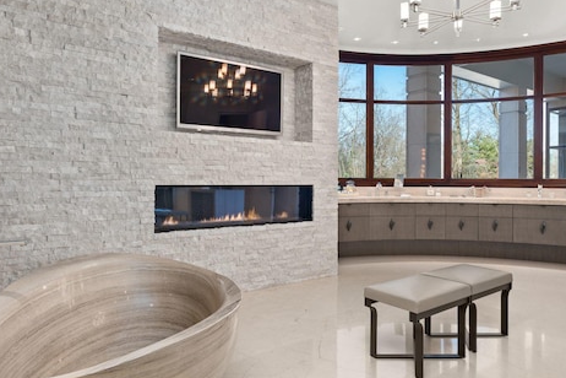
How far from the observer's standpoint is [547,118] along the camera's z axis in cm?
601

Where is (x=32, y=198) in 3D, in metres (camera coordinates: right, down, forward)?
(-1.75, 0.06, 3.08)

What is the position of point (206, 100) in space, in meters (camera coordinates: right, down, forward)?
(-0.72, -0.83, 4.13)

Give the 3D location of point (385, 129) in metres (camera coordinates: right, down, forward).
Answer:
(1.51, -0.88, 6.51)

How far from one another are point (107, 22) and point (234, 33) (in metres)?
1.17

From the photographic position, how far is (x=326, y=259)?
15.8ft

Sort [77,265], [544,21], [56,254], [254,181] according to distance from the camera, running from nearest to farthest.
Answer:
[77,265] < [56,254] < [254,181] < [544,21]

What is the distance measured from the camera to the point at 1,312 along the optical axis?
1911 mm

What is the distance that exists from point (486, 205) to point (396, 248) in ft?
4.39

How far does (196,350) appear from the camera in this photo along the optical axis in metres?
1.57

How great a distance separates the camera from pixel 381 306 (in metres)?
3.78

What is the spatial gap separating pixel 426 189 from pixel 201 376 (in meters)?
5.45

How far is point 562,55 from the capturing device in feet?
19.4

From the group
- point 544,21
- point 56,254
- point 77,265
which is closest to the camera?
point 77,265

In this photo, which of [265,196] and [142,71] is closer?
[142,71]

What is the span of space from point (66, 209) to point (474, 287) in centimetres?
283

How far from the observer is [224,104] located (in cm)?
427

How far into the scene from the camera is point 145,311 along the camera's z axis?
2.67 m

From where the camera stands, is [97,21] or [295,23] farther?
[295,23]

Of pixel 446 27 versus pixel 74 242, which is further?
pixel 446 27

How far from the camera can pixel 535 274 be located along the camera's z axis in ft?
16.7

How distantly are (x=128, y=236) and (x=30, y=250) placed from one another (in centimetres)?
68

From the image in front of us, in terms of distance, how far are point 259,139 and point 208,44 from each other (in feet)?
3.27
